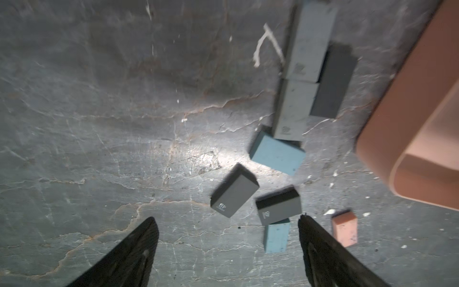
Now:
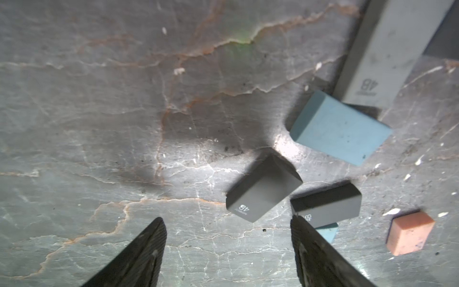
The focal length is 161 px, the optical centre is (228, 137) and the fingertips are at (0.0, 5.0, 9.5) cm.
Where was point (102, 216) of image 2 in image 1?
[120, 215]
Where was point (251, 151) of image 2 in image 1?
[226, 166]
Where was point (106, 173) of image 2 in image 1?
[130, 181]
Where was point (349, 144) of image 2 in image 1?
[283, 162]
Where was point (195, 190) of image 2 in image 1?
[189, 194]
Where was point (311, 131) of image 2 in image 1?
[259, 154]
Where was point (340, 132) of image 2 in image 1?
[276, 154]
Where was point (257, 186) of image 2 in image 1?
[230, 189]
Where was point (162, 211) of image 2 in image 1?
[165, 211]
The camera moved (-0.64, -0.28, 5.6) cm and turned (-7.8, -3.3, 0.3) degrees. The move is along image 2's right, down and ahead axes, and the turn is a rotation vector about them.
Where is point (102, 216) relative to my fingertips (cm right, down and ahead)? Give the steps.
Match in image 1: (120, 215)
Lens distortion: small
Corrected for the turn = (120, 215) rotated by (7.8, 3.3, -0.3) degrees = (138, 188)
Parallax in x = 138 - 102 = 36 px
Pixels from centre = 138 - 228 = -90 px
Depth = (focal length × move right - pixels from centre × move ahead) / parallax = (161 × (-0.64) - (-90) × 5.6) / 36 = (-103.04 - (-504)) / 36 = 400.96 / 36 = 11.1 cm
Right of the camera ≈ -8.7 cm
Down from the camera ≈ 5.1 cm
Offset = (right, down, depth) - fingertips = (-8.7, 5.1, 11.1) - (0.0, 5.0, 9.5) = (-8.7, 0.1, 1.6) cm
Between the fingers? no
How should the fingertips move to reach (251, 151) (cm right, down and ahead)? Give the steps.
Match in image 1: (226, 166)
Lens distortion: small
Corrected for the turn = (226, 166) rotated by (7.8, 3.3, -0.3) degrees = (235, 144)
Parallax in x = 235 - 251 = -16 px
Pixels from centre = 235 - 228 = 7 px
Depth = (focal length × move right - pixels from centre × move ahead) / parallax = (161 × (-0.64) - 7 × 5.6) / (-16) = (-103.04 - 39.2) / (-16) = -142.24 / (-16) = 8.9 cm
Right of the camera = (x - centre x) × depth / focal length = (251 - 228) × 8.9 / 161 = 1.3 cm
Down from the camera = (y - centre y) × depth / focal length = (151 - 137) × 8.9 / 161 = 0.8 cm
Offset = (right, down, depth) - fingertips = (1.3, 0.8, 8.9) - (0.0, 5.0, 9.5) = (1.3, -4.2, -0.6) cm
Between the fingers? no
